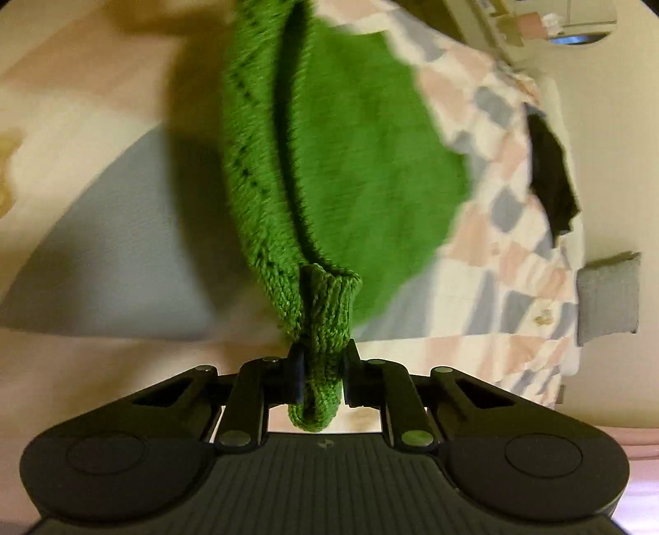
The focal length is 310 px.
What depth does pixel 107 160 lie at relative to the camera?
0.400ft

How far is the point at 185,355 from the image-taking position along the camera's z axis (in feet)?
0.52

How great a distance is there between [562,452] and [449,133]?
53.9 centimetres

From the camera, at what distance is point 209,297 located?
0.556ft

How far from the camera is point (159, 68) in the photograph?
0.445ft

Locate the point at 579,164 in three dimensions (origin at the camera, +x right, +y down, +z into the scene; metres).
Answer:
(1.142, -0.535, 1.001)

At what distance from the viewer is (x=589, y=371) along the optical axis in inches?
50.83

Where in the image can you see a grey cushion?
(608, 296)

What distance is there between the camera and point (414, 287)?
0.37m

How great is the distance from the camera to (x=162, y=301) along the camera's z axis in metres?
0.15

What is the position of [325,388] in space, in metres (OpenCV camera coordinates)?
(-0.002, 0.046, 0.129)

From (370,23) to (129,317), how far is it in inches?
18.19

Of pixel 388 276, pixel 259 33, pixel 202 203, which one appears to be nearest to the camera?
pixel 259 33

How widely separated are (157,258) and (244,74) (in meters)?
0.10

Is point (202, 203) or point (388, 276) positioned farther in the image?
point (388, 276)

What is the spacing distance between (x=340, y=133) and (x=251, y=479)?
9.97 inches

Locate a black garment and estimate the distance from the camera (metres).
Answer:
(552, 173), 0.720 metres

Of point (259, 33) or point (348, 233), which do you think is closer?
point (259, 33)

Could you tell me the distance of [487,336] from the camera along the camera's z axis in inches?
24.42
